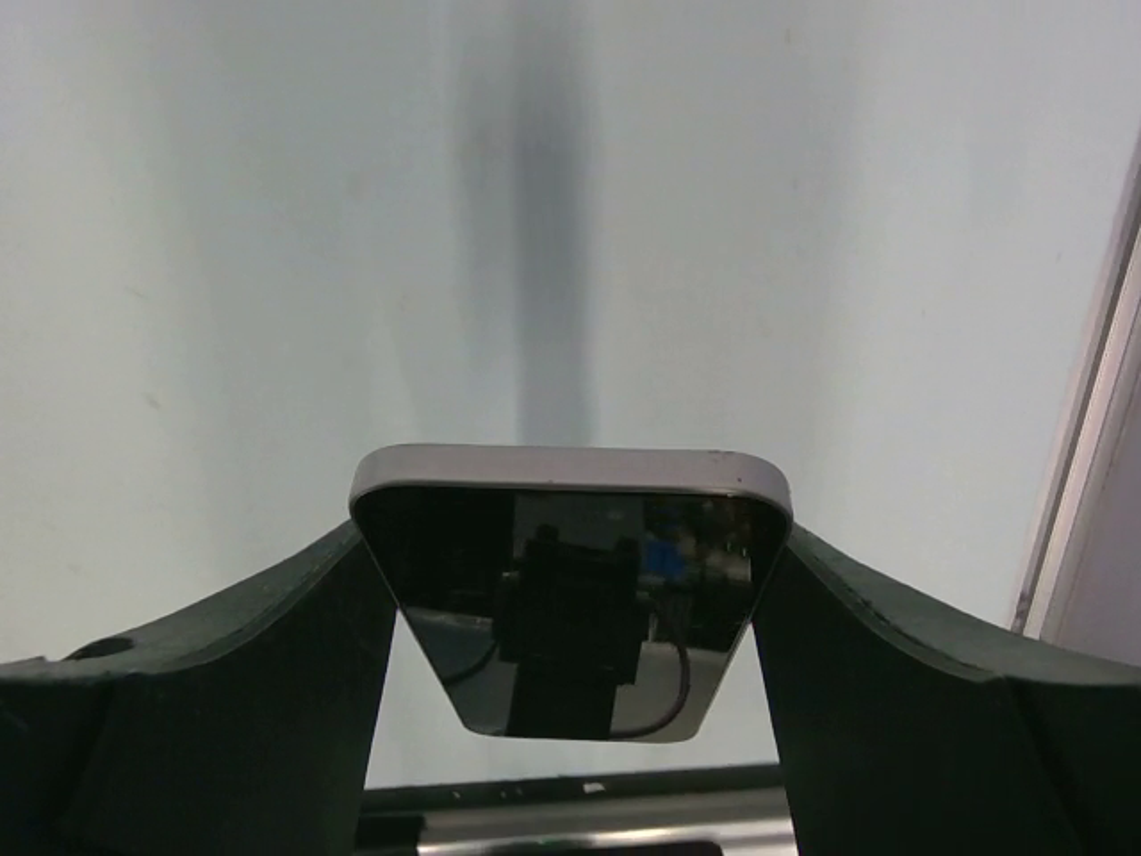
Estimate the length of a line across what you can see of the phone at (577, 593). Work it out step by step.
Physical size: about 6.7 cm
Edge pixels: (389, 589), (758, 598)
Apparent size = sqrt((758 - 389)^2 + (598 - 589)^2) = 369 px
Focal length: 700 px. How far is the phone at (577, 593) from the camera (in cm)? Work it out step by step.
Distance = focal length * physical size / apparent size = 700 * 6.7 / 369 = 12.7 cm
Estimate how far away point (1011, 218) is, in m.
0.28
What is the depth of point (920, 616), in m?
0.08
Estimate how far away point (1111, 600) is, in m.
0.35
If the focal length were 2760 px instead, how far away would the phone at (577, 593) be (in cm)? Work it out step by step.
Distance = focal length * physical size / apparent size = 2760 * 6.7 / 369 = 50.1 cm
